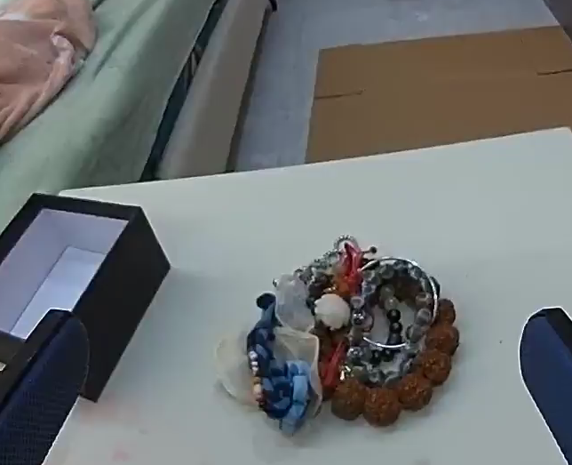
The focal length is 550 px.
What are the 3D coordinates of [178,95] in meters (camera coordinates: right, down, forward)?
(-0.173, -0.216, 0.847)

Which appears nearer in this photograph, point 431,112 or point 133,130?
point 133,130

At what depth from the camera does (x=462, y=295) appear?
0.308 m

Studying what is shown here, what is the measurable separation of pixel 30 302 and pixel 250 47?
99.2 cm

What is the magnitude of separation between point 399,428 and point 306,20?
59.05 inches

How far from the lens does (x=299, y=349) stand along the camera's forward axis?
27.9 centimetres

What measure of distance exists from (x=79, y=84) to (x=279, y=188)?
0.366 meters

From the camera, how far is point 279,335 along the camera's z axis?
0.293 meters

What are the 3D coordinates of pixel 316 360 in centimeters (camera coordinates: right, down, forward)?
(1.5, 6.4, 26.7)

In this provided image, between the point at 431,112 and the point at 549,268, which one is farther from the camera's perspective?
the point at 431,112

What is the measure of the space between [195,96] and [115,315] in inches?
24.69

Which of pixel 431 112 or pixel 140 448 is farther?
pixel 431 112

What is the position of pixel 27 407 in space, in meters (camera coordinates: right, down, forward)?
(-0.044, 0.031, 0.084)

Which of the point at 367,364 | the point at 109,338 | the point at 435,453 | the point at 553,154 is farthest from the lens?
the point at 553,154

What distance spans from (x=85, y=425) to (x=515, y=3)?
5.047 ft

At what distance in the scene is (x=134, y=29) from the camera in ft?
2.371

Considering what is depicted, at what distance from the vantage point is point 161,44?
2.434 ft

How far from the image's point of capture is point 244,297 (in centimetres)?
34.8

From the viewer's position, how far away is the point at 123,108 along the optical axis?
0.618 meters

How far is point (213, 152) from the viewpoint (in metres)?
0.919

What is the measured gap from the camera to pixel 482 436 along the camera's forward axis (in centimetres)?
24.8

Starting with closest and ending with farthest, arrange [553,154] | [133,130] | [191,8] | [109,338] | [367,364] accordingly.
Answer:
[367,364], [109,338], [553,154], [133,130], [191,8]

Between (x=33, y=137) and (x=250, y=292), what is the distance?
0.366 meters
